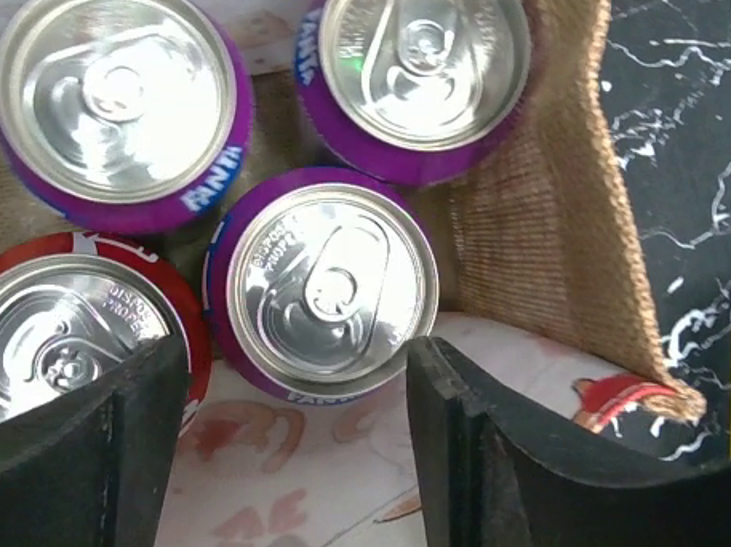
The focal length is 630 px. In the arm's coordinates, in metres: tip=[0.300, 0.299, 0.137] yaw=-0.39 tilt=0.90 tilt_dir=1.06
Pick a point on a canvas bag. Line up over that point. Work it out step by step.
Canvas bag: pixel (533, 237)
Going straight down, the gripper lands at: (293, 344)
Offset right in the image ≈ 0.066 m
Offset up in the image ≈ 0.028 m
Image right, in the arm's axes = (cos(yaw), sin(yaw)) = (cos(-0.39), sin(-0.39)) = (0.925, -0.380)
Image up, in the arm's axes = (-sin(yaw), cos(yaw)) = (0.380, 0.925)
Move = offset right * image right + offset up * image up = 0.066 * (0.925, -0.380) + 0.028 * (0.380, 0.925) = (0.072, 0.001) m
Goal = tip + move = (0.300, 0.299) + (0.072, 0.001) = (0.372, 0.300) m
Distance to move = sqrt(0.072^2 + 0.001^2) = 0.072 m
Already lined up (within 0.02 m)? 0.072 >= 0.02, so no
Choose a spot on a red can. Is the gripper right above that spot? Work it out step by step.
Red can: pixel (64, 303)
Going straight down, the gripper lands at: (293, 344)
Offset right in the image ≈ -0.054 m
Offset up in the image ≈ 0.010 m
Image right, in the arm's axes = (cos(yaw), sin(yaw)) = (cos(-0.39), sin(-0.39)) = (0.925, -0.380)
Image up, in the arm's axes = (-sin(yaw), cos(yaw)) = (0.380, 0.925)
Move = offset right * image right + offset up * image up = -0.054 * (0.925, -0.380) + 0.010 * (0.380, 0.925) = (-0.046, 0.030) m
Goal = tip + move = (0.300, 0.299) + (-0.046, 0.030) = (0.254, 0.329) m
Distance to move = sqrt((-0.046)^2 + 0.030^2) = 0.055 m
Lined up (within 0.02 m)? 0.055 >= 0.02, so no
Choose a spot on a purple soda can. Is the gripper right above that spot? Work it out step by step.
Purple soda can: pixel (125, 103)
Going straight down, the gripper lands at: (293, 344)
Offset right in the image ≈ -0.041 m
Offset up in the image ≈ 0.057 m
Image right, in the arm's axes = (cos(yaw), sin(yaw)) = (cos(-0.39), sin(-0.39)) = (0.925, -0.380)
Image up, in the arm's axes = (-sin(yaw), cos(yaw)) = (0.380, 0.925)
Move = offset right * image right + offset up * image up = -0.041 * (0.925, -0.380) + 0.057 * (0.380, 0.925) = (-0.016, 0.068) m
Goal = tip + move = (0.300, 0.299) + (-0.016, 0.068) = (0.284, 0.367) m
Distance to move = sqrt((-0.016)^2 + 0.068^2) = 0.070 m
Lined up (within 0.02 m)? 0.070 >= 0.02, so no
